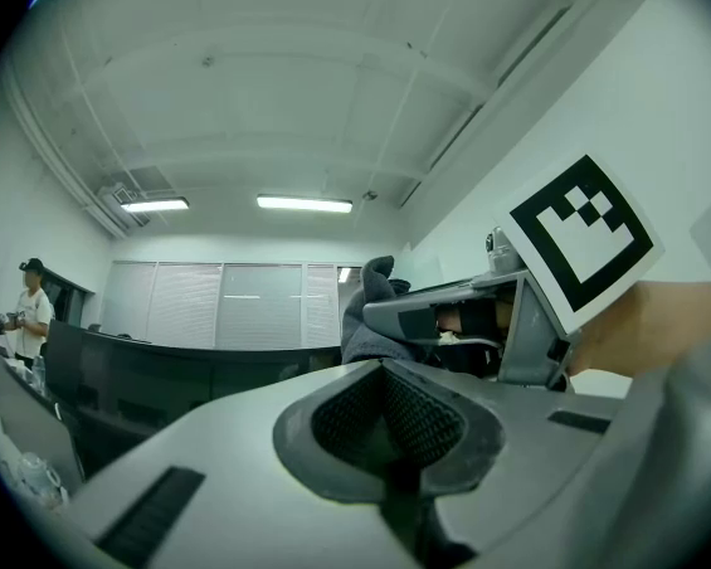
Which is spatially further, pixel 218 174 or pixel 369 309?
pixel 218 174

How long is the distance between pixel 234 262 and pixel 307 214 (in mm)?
1377

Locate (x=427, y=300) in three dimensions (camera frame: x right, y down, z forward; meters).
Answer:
(0.045, 0.010, 0.114)

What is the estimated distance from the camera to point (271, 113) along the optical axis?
165.8 centimetres

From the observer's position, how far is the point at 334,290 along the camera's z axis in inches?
108.76

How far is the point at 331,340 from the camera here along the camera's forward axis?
2534 millimetres

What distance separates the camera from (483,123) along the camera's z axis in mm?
1455

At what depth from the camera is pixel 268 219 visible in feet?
9.407

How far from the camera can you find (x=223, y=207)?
2.736 meters

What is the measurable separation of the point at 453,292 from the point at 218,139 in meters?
3.179

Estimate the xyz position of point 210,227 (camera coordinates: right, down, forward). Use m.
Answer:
(-2.344, -0.860, 2.617)

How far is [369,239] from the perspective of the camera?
3.157 metres

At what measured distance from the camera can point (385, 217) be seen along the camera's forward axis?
338.3 centimetres

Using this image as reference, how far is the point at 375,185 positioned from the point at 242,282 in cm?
264.1

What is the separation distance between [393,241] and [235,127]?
293.0 centimetres

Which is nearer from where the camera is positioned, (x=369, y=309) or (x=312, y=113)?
(x=369, y=309)

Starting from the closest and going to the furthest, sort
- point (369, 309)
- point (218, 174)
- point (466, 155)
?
point (369, 309)
point (466, 155)
point (218, 174)

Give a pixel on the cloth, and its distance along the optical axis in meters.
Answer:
[361,341], 0.152 meters
